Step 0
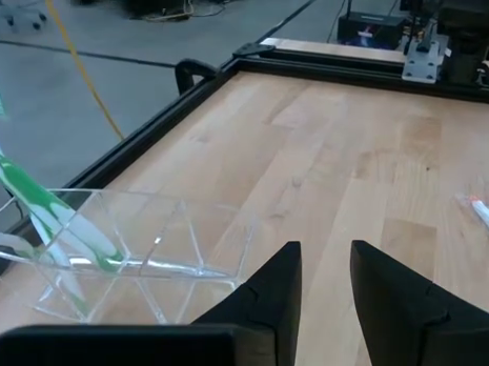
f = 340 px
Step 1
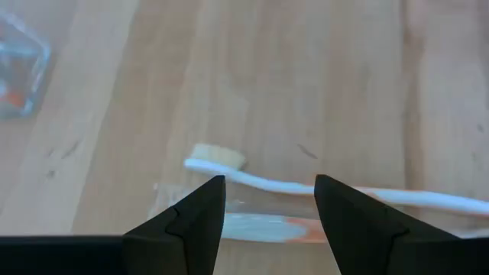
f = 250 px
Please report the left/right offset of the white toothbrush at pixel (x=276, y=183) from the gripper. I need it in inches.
right by 0.3
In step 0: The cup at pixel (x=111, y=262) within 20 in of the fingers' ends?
Yes
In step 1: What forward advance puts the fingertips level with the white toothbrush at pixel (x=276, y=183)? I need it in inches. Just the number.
1.1
